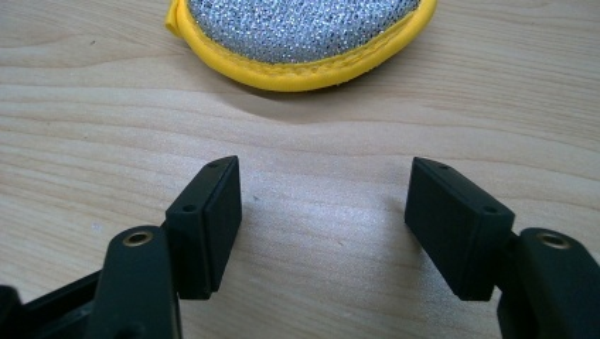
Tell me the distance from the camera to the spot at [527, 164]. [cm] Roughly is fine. I'd estimate 12 cm.
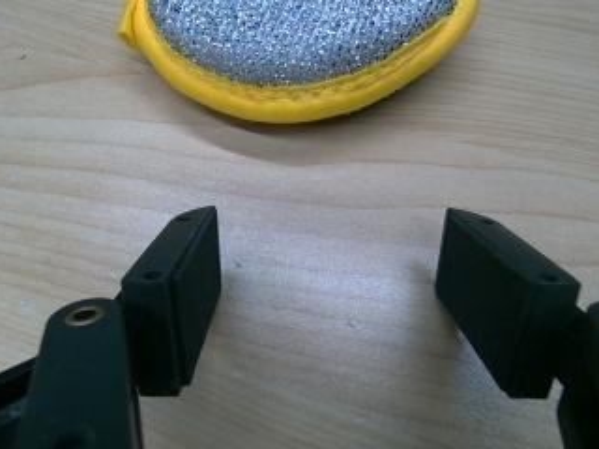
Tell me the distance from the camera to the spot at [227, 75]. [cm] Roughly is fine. I'd estimate 12 cm.
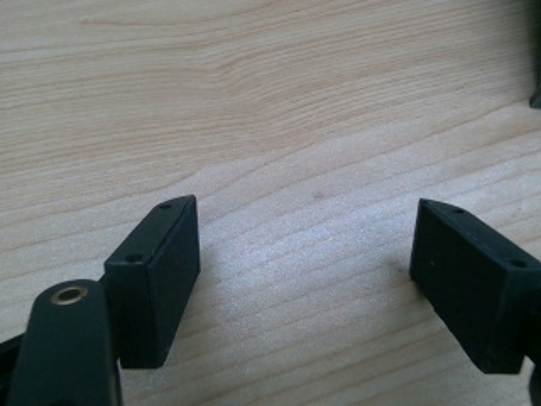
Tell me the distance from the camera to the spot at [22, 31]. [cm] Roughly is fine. I'd estimate 16 cm.
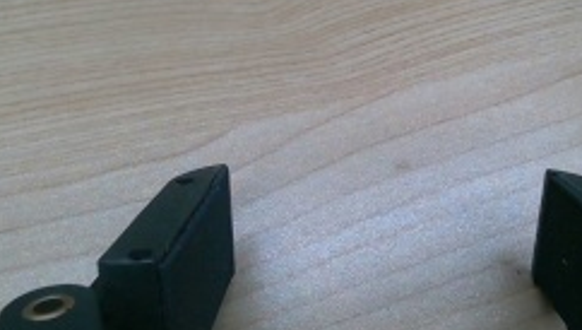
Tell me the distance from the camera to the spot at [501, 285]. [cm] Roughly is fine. I'd estimate 11 cm.
